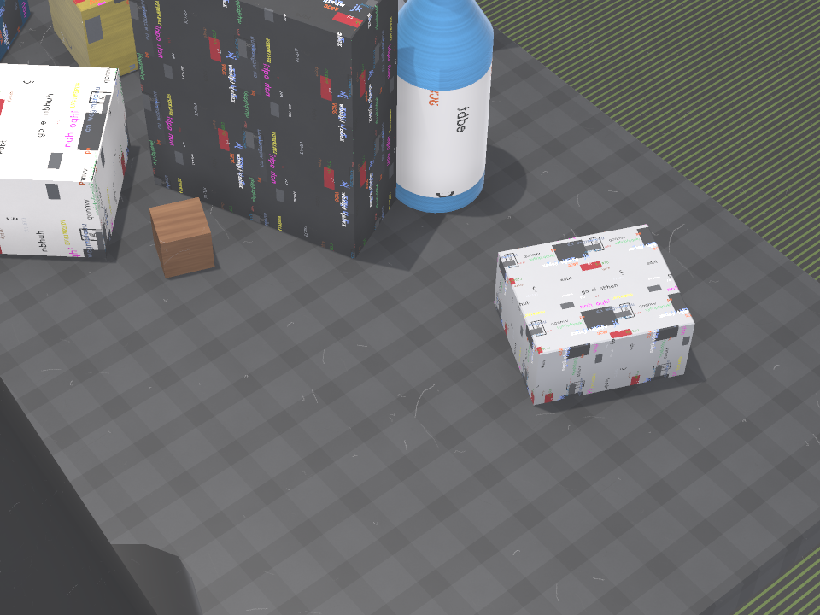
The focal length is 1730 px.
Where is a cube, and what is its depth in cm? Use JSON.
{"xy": [182, 237], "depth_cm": 110.6}
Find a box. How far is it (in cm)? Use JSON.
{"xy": [592, 313], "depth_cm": 104.6}
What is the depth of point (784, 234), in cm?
219.0
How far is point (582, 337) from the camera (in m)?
1.034
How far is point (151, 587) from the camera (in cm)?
78.5
